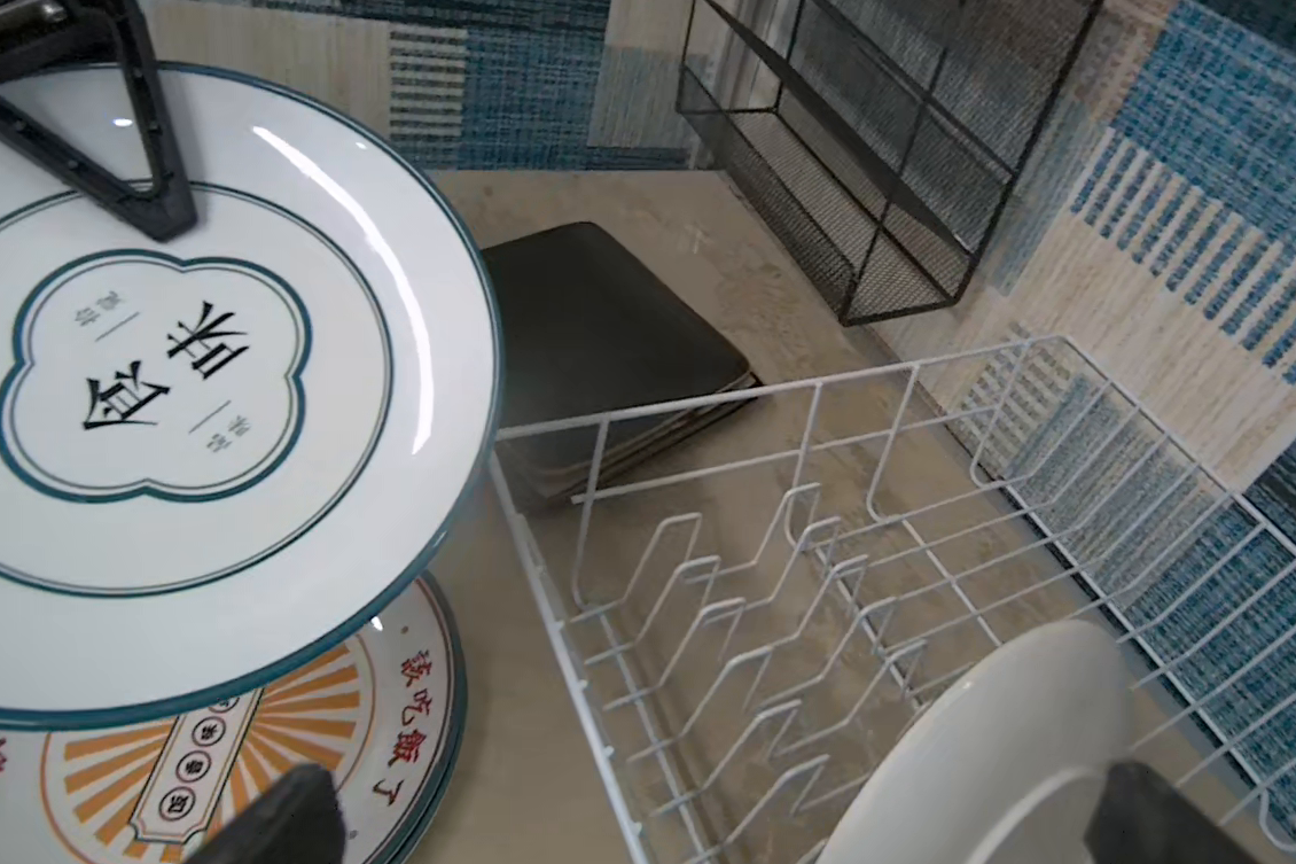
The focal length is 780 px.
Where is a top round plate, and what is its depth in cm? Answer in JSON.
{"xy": [61, 464], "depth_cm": 22.9}
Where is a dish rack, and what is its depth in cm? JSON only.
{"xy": [772, 589], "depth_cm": 49.0}
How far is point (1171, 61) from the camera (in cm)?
50.9
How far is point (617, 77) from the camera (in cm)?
84.9
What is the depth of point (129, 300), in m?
0.250
